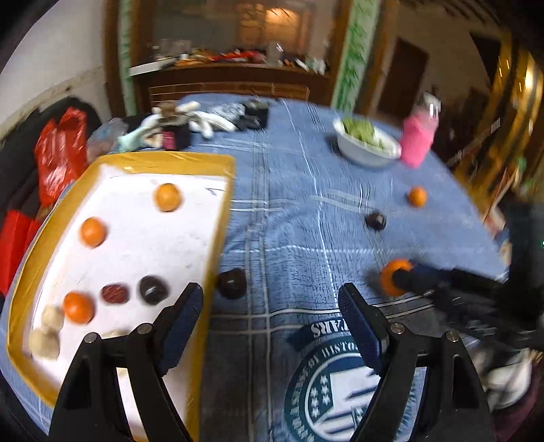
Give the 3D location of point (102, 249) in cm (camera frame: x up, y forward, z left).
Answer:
(-2.3, 18.0, 19.3)

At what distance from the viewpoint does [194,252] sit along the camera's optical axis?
0.657 ft

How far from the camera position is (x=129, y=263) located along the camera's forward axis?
0.178 m

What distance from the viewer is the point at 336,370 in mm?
140

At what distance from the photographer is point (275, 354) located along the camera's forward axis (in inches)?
5.69

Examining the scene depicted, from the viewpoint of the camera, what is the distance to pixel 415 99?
3070mm

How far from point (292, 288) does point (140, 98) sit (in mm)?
1474

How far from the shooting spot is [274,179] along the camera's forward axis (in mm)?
292

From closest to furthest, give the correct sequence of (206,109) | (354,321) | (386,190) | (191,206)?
(354,321), (191,206), (386,190), (206,109)

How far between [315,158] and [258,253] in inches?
8.84

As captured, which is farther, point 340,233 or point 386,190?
point 386,190

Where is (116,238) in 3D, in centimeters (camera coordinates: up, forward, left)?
(-1.2, 19.3, 17.9)

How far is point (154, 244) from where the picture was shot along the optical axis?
0.198m

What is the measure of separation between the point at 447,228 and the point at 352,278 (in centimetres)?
25.9

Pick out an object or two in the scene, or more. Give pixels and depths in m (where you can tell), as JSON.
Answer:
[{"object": "pink-sleeved bottle", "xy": [418, 139], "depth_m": 0.362}, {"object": "red bag", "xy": [61, 150]}, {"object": "yellow-rimmed white tray", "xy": [170, 159], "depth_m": 0.251}, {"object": "dark fruit", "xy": [232, 284], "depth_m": 0.168}]

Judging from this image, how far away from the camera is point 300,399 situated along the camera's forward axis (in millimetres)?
120

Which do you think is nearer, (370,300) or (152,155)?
(370,300)

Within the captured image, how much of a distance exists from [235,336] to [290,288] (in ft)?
0.221
